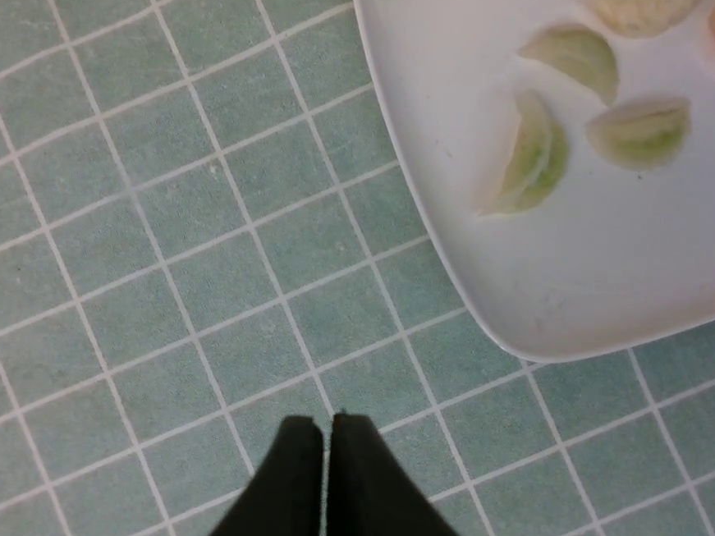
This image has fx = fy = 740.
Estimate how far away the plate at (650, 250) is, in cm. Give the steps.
Physical size ≈ 16.3 cm
Opposite edges: (591, 15), (591, 355)
Size in pixels = 355 - 15 = 340 px
Depth = focal length * physical size / size in pixels = 740 * 16.3 / 340 = 35.5 cm
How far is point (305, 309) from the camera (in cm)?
36.3
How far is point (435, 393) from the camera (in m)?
0.360
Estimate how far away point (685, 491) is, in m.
0.356
